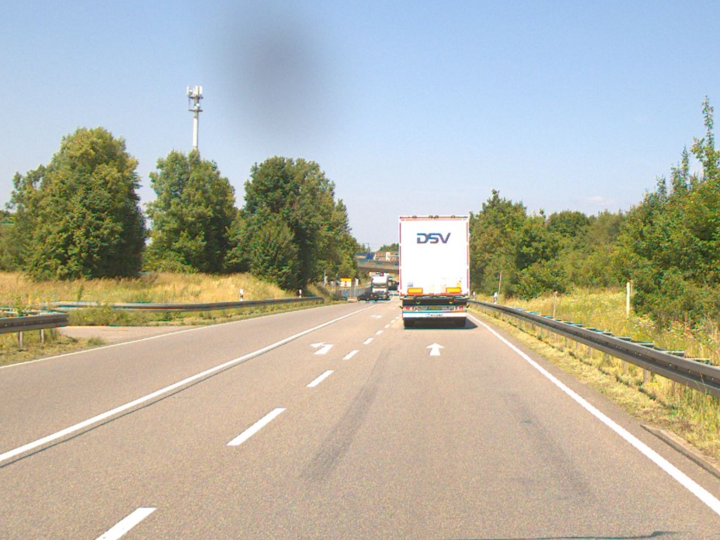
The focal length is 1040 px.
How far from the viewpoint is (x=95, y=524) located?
22.2 ft

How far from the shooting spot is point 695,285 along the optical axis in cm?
2604

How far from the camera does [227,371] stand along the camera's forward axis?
729 inches

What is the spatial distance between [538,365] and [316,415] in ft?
27.6

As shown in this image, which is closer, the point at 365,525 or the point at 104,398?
the point at 365,525

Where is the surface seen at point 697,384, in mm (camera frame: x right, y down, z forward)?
(3742, 1215, 11284)

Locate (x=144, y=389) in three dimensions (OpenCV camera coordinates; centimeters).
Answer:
(-312, 166, 1558)

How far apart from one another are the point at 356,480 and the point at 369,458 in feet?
3.03

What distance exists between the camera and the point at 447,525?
21.6ft

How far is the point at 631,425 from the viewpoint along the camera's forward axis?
37.5 feet

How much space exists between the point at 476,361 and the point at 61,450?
12.6 metres

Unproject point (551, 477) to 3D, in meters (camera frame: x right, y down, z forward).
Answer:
(1.54, 1.59, 8.26)

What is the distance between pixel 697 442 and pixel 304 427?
13.6ft

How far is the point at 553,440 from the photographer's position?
10337mm

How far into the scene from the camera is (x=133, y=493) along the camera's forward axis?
7791 millimetres

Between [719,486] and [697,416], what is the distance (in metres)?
3.14

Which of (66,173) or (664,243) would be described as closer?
(664,243)

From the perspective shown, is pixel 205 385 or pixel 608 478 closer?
pixel 608 478

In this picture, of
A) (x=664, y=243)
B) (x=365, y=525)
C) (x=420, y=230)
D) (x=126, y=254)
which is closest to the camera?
(x=365, y=525)

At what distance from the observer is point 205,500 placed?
7.55m

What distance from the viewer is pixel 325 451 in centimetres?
970

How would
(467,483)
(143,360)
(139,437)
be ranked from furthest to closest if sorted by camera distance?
(143,360), (139,437), (467,483)

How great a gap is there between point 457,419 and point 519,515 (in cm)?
504
